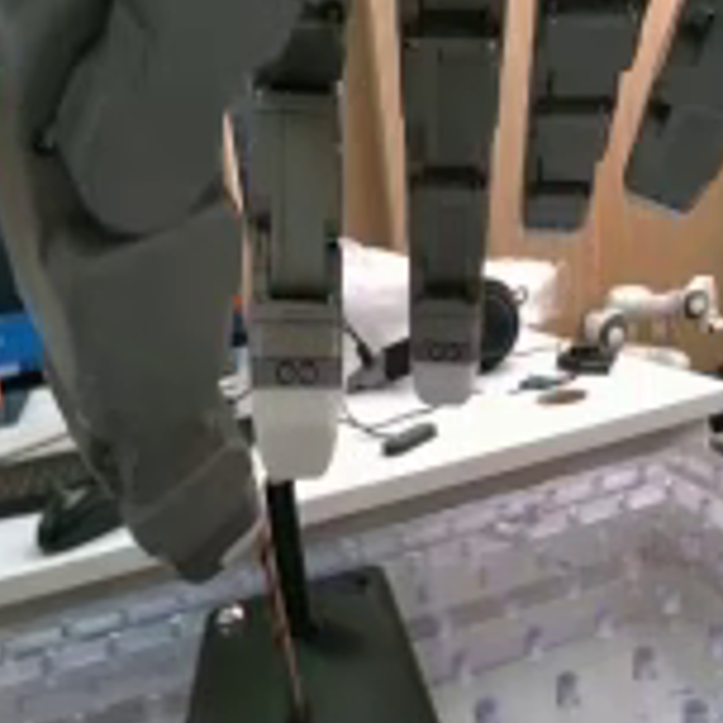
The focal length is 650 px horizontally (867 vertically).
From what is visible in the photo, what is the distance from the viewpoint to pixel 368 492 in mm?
600

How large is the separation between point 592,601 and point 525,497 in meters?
0.093

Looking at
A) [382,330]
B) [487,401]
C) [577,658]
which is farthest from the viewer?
[382,330]

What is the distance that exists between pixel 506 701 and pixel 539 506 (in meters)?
0.125

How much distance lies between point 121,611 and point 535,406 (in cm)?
52.3

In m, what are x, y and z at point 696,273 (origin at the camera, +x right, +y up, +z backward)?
(1.469, 0.292, -2.761)

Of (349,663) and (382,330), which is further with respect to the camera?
(382,330)

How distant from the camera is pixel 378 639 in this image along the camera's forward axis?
0.676ft

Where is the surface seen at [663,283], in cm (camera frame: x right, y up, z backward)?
(130.3, 25.6, -273.0)

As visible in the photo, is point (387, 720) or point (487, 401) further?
point (487, 401)

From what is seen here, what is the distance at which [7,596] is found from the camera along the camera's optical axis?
562 millimetres

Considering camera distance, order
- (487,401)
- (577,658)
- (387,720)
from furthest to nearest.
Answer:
(487,401) > (577,658) > (387,720)

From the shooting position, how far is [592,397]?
0.706m

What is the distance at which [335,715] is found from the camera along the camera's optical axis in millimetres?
175

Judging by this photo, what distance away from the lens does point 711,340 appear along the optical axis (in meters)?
2.784

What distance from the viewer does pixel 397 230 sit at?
2.487 metres

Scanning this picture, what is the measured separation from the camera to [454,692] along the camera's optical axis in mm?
191

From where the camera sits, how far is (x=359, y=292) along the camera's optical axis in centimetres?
99.1

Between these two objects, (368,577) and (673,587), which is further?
(368,577)

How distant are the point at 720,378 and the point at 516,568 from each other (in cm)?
295.0

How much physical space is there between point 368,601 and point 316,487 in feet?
1.281

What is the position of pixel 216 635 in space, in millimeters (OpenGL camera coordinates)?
(-51, -73, -230)

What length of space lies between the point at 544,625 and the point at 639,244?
2761 millimetres
